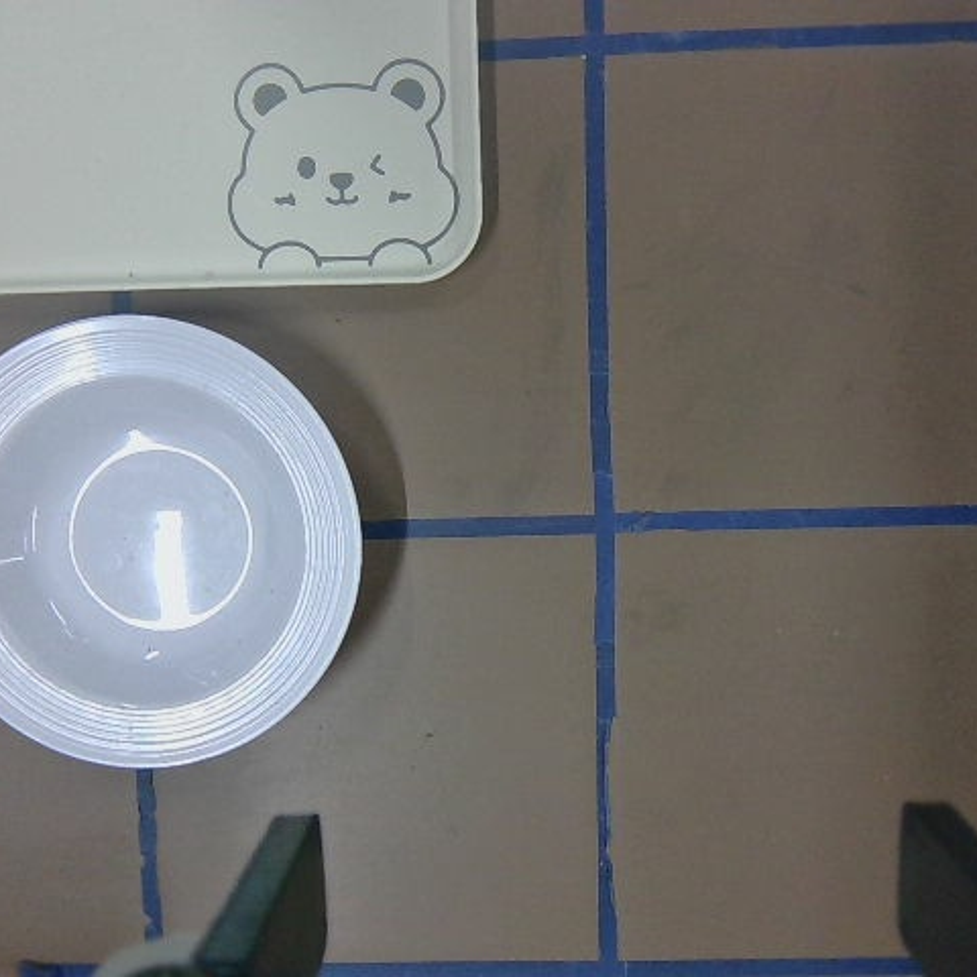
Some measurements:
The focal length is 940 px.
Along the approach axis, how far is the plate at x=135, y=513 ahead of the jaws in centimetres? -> 32.8 cm.
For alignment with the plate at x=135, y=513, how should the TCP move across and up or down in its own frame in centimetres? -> 21.9 cm to the left, 1.5 cm up.
